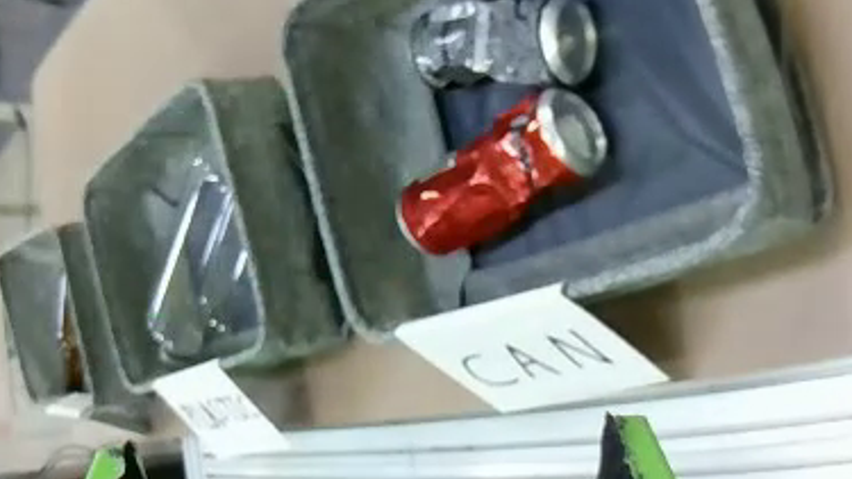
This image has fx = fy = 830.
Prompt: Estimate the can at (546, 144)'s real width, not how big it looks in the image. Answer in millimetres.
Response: 48

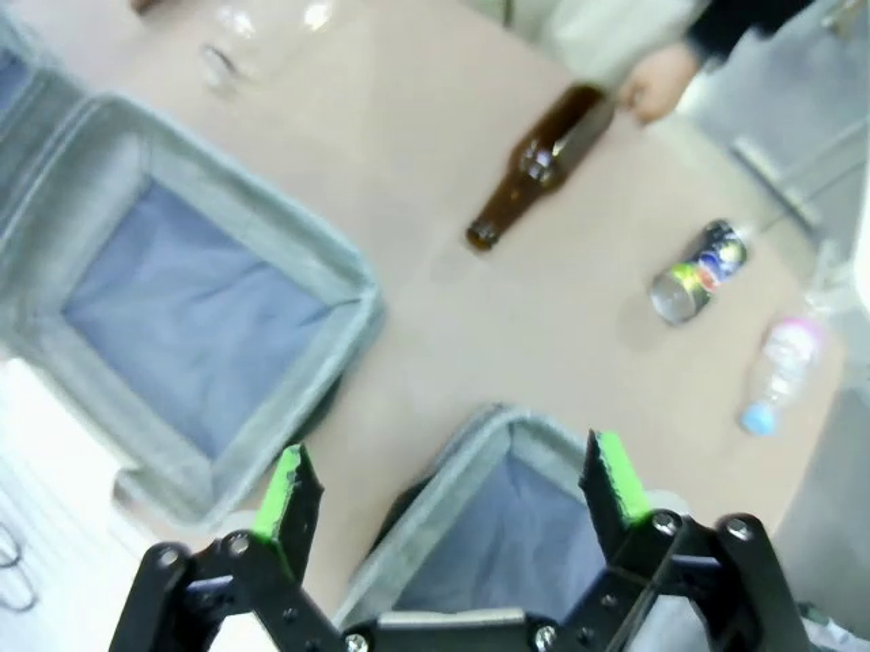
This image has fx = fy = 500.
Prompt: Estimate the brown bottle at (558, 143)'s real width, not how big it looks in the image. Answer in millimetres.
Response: 51

